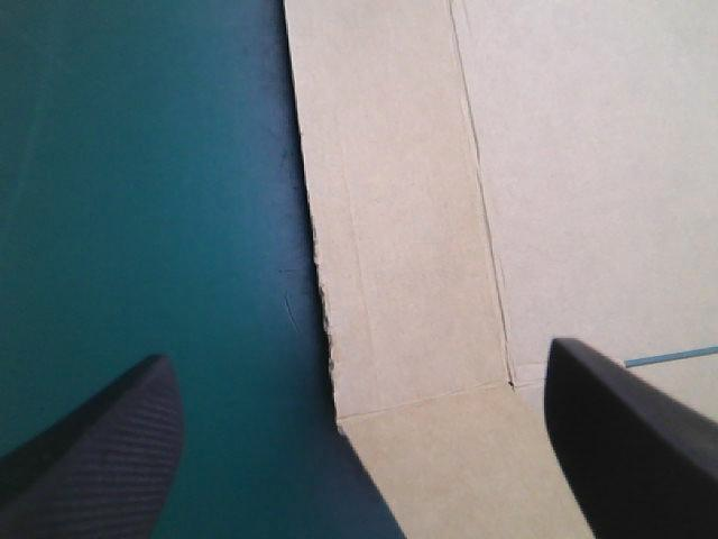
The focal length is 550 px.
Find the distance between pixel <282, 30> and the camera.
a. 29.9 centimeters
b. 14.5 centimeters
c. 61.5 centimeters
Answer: a.
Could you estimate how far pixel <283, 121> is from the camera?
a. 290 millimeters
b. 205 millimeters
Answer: a.
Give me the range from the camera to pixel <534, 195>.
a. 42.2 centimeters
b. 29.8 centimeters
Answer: b.
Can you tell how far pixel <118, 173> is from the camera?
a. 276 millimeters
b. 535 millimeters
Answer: a.
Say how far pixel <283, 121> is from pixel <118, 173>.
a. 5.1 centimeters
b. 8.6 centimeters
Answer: b.
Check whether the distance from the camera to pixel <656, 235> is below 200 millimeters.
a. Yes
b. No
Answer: b.
